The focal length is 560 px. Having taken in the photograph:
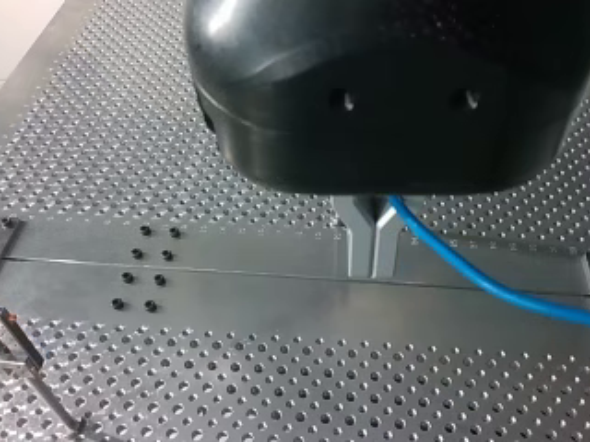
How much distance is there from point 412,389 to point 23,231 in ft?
1.37

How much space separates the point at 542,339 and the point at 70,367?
41.2cm

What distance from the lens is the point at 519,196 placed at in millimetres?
607

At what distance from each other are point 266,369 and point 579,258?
0.33 metres

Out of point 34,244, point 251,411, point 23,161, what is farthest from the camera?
point 23,161

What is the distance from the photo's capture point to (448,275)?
0.54 metres

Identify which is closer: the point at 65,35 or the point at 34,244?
the point at 34,244

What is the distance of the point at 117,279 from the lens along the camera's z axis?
548mm

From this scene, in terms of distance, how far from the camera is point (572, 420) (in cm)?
44.0

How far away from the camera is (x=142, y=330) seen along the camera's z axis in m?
0.51

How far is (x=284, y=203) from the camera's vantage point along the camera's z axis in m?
0.61

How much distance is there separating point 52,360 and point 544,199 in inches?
20.26

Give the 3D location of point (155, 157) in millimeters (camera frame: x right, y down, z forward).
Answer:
(-161, -74, 665)

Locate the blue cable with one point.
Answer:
(485, 284)

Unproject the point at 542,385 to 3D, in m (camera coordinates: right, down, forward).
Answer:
(0.210, 0.140, 0.460)

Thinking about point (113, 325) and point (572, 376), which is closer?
point (572, 376)

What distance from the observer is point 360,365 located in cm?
47.8

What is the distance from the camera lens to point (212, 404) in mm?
459
